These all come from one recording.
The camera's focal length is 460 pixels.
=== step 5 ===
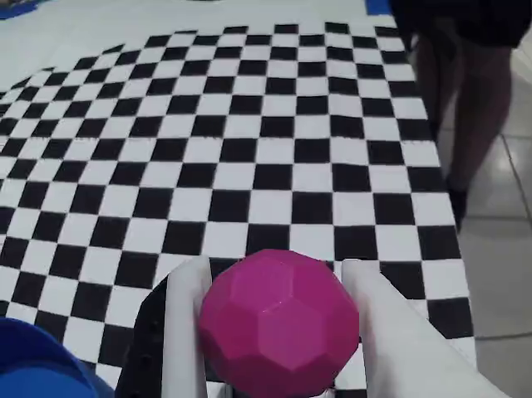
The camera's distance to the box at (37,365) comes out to 16 centimetres.
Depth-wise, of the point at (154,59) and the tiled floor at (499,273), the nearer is the point at (154,59).
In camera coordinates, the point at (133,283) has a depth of 19 centimetres.
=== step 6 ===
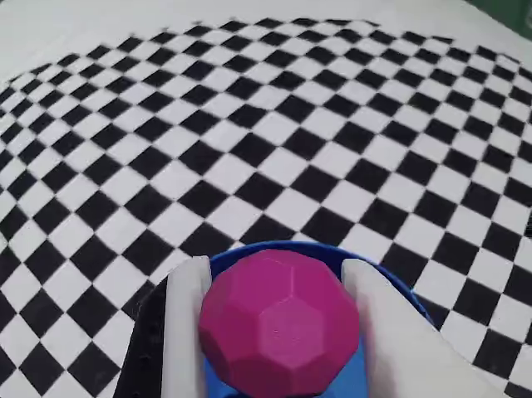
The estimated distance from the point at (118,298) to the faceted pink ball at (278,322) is 13 centimetres.
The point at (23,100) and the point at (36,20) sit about 17 centimetres from each other.
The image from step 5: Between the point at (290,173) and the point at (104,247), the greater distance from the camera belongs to the point at (290,173).
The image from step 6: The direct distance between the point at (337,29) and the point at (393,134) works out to 13 centimetres.
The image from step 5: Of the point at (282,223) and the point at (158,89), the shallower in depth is the point at (282,223).
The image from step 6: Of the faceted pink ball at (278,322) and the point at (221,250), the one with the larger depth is the point at (221,250).
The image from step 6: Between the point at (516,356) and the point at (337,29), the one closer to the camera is the point at (516,356).
